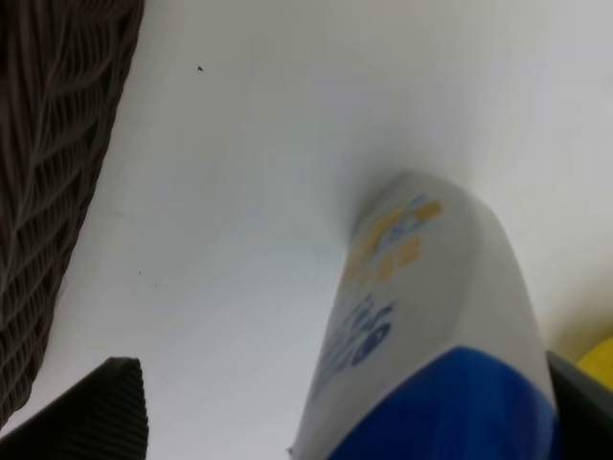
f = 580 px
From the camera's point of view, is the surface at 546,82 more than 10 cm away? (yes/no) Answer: Yes
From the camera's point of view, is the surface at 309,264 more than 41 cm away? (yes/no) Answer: No
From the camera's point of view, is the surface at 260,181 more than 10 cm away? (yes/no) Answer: Yes
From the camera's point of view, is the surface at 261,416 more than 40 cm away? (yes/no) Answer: No
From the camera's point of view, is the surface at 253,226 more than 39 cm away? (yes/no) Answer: No
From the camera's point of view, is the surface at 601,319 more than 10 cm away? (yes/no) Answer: Yes
